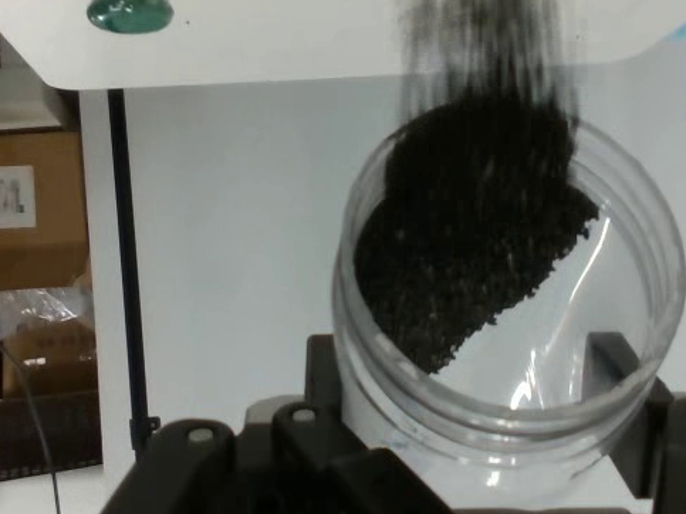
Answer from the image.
### How much distance separates the camera from the spot at pixel column 320, row 237?
1.142 meters.

### How much distance separates the camera from the spot at pixel column 246, row 296?
1.137 meters.

### How much distance separates the camera from the spot at pixel column 108, row 472?
1.105 meters.

